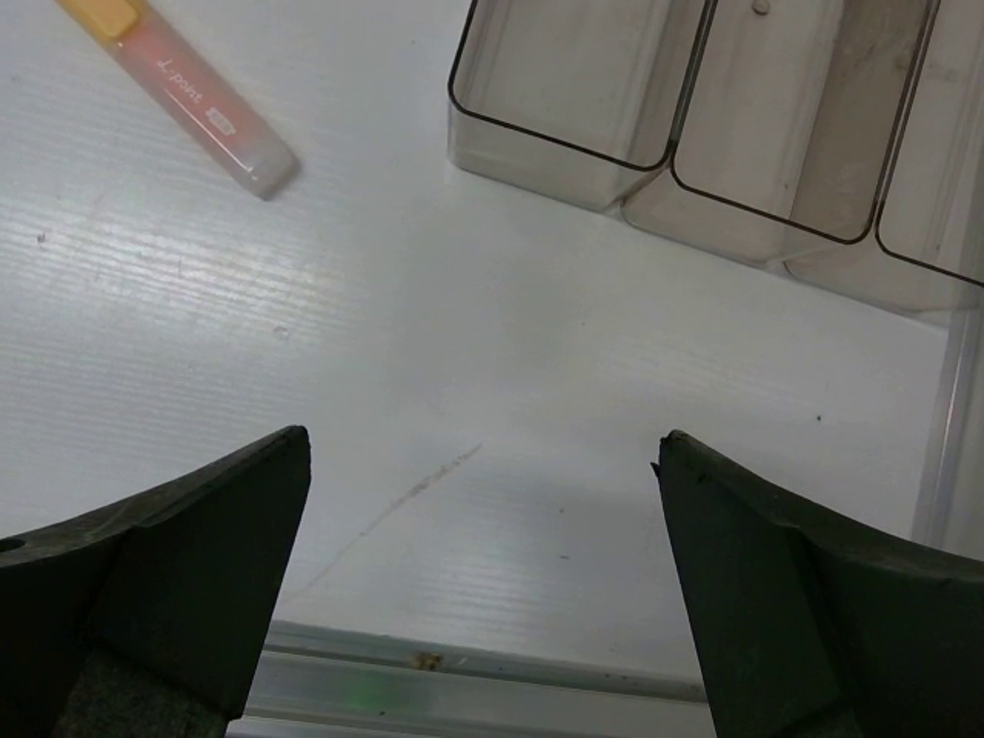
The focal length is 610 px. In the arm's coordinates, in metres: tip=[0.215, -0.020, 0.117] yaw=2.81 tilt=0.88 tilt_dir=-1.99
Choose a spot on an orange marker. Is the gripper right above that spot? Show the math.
Orange marker: pixel (131, 31)
Going straight down, the gripper lands at: (466, 411)
Gap right in the image ≈ -0.127 m
Gap up in the image ≈ 0.144 m
Image right, in the arm's axes = (cos(yaw), sin(yaw)) = (cos(2.81), sin(2.81)) = (-0.946, 0.326)
Image up, in the arm's axes = (-sin(yaw), cos(yaw)) = (-0.326, -0.946)
Move = gap right × image right + gap up × image up = -0.127 × (-0.946, 0.326) + 0.144 × (-0.326, -0.946) = (0.073, -0.178) m
New position = tip + move = (0.215, -0.020) + (0.073, -0.178) = (0.288, -0.198) m
Length of the move = √(0.073² + (-0.178)²) = 0.192 m
Lined up (within 0.02 m)? 0.192 ≥ 0.02, so no
